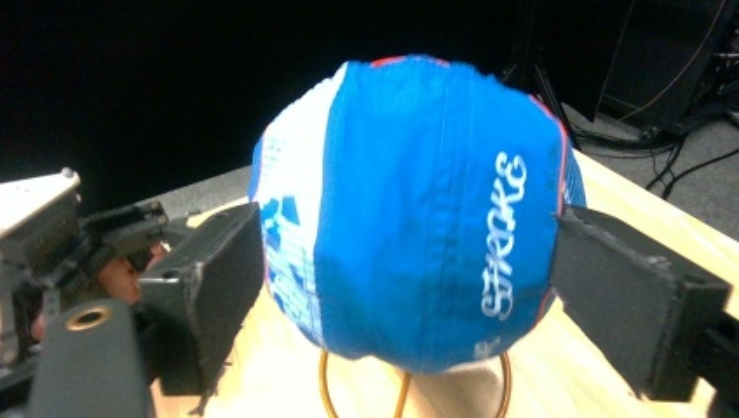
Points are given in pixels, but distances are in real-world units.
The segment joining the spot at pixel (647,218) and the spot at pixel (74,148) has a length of 1061mm.
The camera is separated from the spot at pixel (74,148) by 838mm.
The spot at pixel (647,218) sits 408mm from the camera.
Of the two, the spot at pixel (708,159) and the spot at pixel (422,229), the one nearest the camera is the spot at pixel (422,229).
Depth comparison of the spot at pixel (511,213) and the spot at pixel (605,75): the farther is the spot at pixel (605,75).
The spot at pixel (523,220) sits 121mm from the camera.
